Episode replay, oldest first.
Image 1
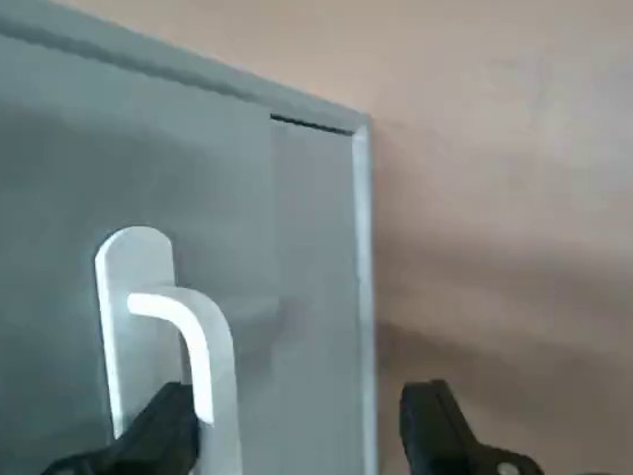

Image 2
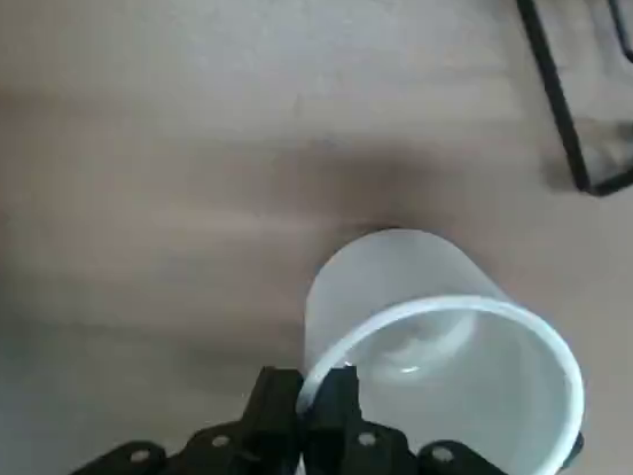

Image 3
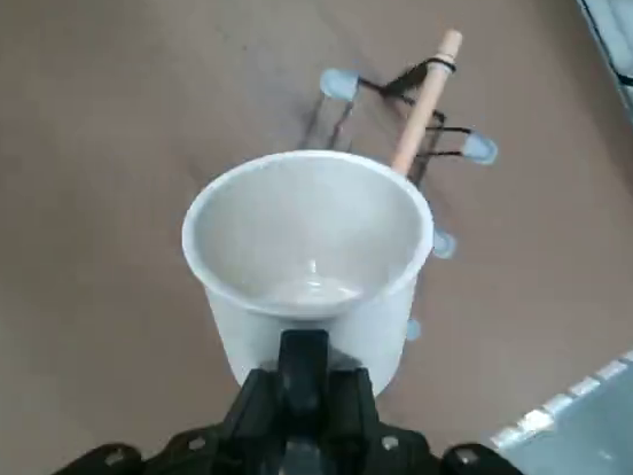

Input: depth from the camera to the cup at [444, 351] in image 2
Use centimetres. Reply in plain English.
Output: The cup at [444, 351] in image 2 has a depth from the camera of 20 centimetres.
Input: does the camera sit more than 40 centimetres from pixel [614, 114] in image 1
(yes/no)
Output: No.
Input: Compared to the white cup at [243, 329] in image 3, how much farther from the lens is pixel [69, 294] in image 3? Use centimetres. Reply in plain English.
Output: Taking the white cup at [243, 329] in image 3 as the reference, pixel [69, 294] in image 3 is farther away by 35 centimetres.
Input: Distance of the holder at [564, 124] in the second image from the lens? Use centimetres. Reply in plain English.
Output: Seen from the camera, the holder at [564, 124] in the second image lies at a depth of 19 centimetres.
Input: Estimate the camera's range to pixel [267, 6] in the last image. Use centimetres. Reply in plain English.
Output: The distance from the camera to pixel [267, 6] in the last image comes out to 44 centimetres.
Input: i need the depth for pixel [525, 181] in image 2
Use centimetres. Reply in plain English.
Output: Seen from the camera, pixel [525, 181] in image 2 lies at a depth of 20 centimetres.
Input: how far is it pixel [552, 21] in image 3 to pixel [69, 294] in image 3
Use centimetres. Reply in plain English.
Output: The real-world distance between pixel [552, 21] in image 3 and pixel [69, 294] in image 3 is approximately 59 centimetres.
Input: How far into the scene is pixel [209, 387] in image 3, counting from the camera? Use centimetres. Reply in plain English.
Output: From the lens, pixel [209, 387] in image 3 is about 51 centimetres away.
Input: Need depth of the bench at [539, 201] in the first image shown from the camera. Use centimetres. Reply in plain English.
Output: The range from the camera to the bench at [539, 201] in the first image shown is 31 centimetres.
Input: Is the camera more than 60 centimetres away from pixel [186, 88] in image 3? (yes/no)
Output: No.
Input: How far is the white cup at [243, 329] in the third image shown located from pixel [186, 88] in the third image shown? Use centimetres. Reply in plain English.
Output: A straight line from the white cup at [243, 329] in the third image shown to pixel [186, 88] in the third image shown would be 38 centimetres long.
